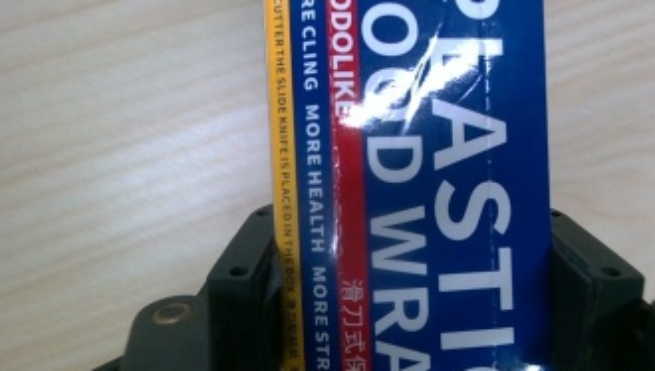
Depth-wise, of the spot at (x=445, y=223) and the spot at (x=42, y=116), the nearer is the spot at (x=445, y=223).
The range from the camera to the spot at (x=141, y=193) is 127 millimeters.
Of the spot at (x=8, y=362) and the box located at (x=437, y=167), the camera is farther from the spot at (x=8, y=362).
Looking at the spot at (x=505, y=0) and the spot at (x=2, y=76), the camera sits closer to the spot at (x=505, y=0).
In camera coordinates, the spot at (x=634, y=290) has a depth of 66 millimeters.
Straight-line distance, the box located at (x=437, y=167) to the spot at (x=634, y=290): 39 millimeters.
